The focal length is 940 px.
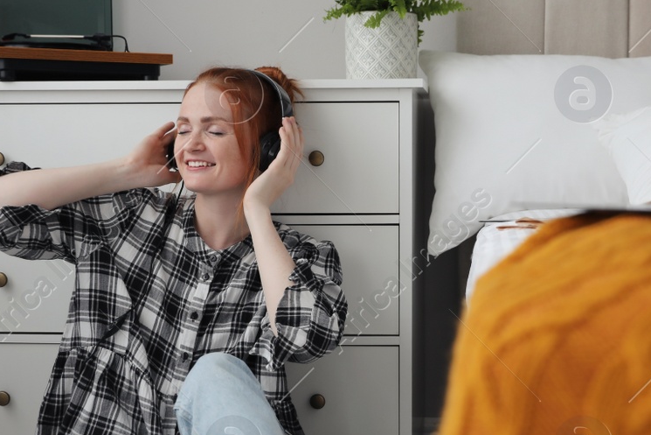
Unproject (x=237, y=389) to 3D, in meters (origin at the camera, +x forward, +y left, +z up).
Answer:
(1.25, 0.12, -0.23)

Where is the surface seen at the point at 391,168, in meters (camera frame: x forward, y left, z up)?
(1.71, -0.12, 0.09)

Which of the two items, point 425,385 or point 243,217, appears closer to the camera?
point 243,217

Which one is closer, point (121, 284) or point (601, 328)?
point (601, 328)

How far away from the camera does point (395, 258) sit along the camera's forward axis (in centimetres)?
170

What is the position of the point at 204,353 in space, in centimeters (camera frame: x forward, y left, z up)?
(149, 19, -21)

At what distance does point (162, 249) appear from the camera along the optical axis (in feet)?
5.17

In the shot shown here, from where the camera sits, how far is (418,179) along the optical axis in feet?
6.74

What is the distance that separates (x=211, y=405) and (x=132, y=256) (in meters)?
0.41

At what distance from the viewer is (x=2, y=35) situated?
2.25 metres

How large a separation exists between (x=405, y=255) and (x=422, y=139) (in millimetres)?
434

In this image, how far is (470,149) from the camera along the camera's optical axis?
181cm

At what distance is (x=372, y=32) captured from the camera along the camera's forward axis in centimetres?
183

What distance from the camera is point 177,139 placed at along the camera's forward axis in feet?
5.07

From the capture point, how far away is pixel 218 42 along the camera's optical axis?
2.22m

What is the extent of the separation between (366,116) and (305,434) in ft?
1.90

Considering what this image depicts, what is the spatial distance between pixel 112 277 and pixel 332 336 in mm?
408

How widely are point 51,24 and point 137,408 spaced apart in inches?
43.3

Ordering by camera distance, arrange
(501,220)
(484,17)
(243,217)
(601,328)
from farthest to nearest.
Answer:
(484,17) > (243,217) > (501,220) > (601,328)

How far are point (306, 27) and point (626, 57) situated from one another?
724 millimetres

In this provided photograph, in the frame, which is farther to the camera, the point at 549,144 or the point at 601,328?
the point at 549,144

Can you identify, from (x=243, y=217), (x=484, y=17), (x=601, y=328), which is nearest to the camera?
(x=601, y=328)

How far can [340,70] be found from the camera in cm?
219
